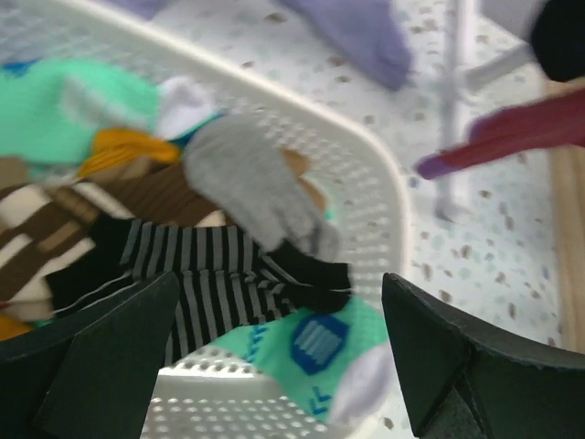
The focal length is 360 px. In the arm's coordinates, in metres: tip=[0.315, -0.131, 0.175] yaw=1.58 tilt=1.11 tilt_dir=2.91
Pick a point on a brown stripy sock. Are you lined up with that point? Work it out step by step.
Brown stripy sock: at (155, 194)
Where the gripper would land if lowered vertically: (206, 289)
Offset right in the picture: about -0.041 m
Offset up in the picture: about 0.063 m
Picture right, in the arm's axes = (cos(yaw), sin(yaw)) = (cos(1.58), sin(1.58)) = (-0.009, 1.000)
Picture up, in the arm's axes = (-sin(yaw), cos(yaw)) = (-1.000, -0.009)
Move = offset right * picture right + offset up * picture up = -0.041 * (-0.009, 1.000) + 0.063 * (-1.000, -0.009) = (-0.063, -0.042) m
Target = tip + move = (0.315, -0.131) + (-0.063, -0.042) = (0.252, -0.173) m
Distance to move = sqrt((-0.063)^2 + (-0.042)^2) = 0.076 m
Lined up (within 0.02 m)? 0.076 >= 0.02, so no
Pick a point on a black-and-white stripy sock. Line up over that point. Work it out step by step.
Black-and-white stripy sock: at (210, 274)
Where the gripper would land if lowered vertically: (206, 289)
Offset right in the picture: about 0.002 m
Offset up in the picture: about 0.011 m
Picture right, in the arm's axes = (cos(yaw), sin(yaw)) = (cos(1.58), sin(1.58)) = (-0.009, 1.000)
Picture up, in the arm's axes = (-sin(yaw), cos(yaw)) = (-1.000, -0.009)
Move = offset right * picture right + offset up * picture up = 0.002 * (-0.009, 1.000) + 0.011 * (-1.000, -0.009) = (-0.011, 0.002) m
Target = tip + move = (0.315, -0.131) + (-0.011, 0.002) = (0.304, -0.129) m
Distance to move = sqrt((-0.011)^2 + 0.002^2) = 0.011 m
Lined up before the move (within 0.02 m)? 0.011 < 0.02, so yes
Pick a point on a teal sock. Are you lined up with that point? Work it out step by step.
Teal sock: at (315, 343)
Where the gripper would land if lowered vertically: (206, 289)
Offset right in the picture: about 0.081 m
Offset up in the picture: about -0.039 m
Picture right, in the arm's axes = (cos(yaw), sin(yaw)) = (cos(1.58), sin(1.58)) = (-0.009, 1.000)
Picture up, in the arm's axes = (-sin(yaw), cos(yaw)) = (-1.000, -0.009)
Move = offset right * picture right + offset up * picture up = 0.081 * (-0.009, 1.000) + (-0.039) * (-1.000, -0.009) = (0.038, 0.081) m
Target = tip + move = (0.315, -0.131) + (0.038, 0.081) = (0.353, -0.050) m
Distance to move = sqrt(0.038^2 + 0.081^2) = 0.089 m
Lined up (within 0.02 m)? 0.089 >= 0.02, so no
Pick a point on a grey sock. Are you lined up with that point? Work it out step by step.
Grey sock: at (247, 183)
Where the gripper would land if lowered vertically: (206, 289)
Offset right in the picture: about 0.021 m
Offset up in the picture: about 0.078 m
Picture right, in the arm's axes = (cos(yaw), sin(yaw)) = (cos(1.58), sin(1.58)) = (-0.009, 1.000)
Picture up, in the arm's axes = (-sin(yaw), cos(yaw)) = (-1.000, -0.009)
Move = offset right * picture right + offset up * picture up = 0.021 * (-0.009, 1.000) + 0.078 * (-1.000, -0.009) = (-0.078, 0.020) m
Target = tip + move = (0.315, -0.131) + (-0.078, 0.020) = (0.237, -0.111) m
Distance to move = sqrt((-0.078)^2 + 0.020^2) = 0.081 m
Lined up (within 0.02 m)? 0.081 >= 0.02, so no
